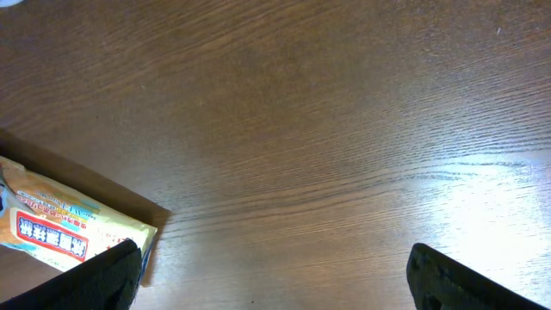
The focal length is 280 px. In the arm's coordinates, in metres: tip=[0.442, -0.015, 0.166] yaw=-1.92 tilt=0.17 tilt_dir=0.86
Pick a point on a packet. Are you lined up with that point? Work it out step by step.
Packet: at (60, 226)
Going straight down, the gripper lands at: (303, 125)
Gap right in the picture ≈ -0.269 m
Gap up in the picture ≈ -0.123 m
Picture right, in the arm's axes = (cos(yaw), sin(yaw)) = (cos(-1.92), sin(-1.92)) = (-0.342, -0.940)
Picture up, in the arm's axes = (-sin(yaw), cos(yaw)) = (0.940, -0.342)
Move = gap right × picture right + gap up × picture up = -0.269 × (-0.342, -0.940) + (-0.123) × (0.940, -0.342) = (-0.024, 0.295) m
New position = tip + move = (0.442, -0.015) + (-0.024, 0.295) = (0.418, 0.280) m
Distance to move = √((-0.024)² + 0.295²) = 0.296 m
Lined up (within 0.02 m)? 0.296 ≥ 0.02, so no
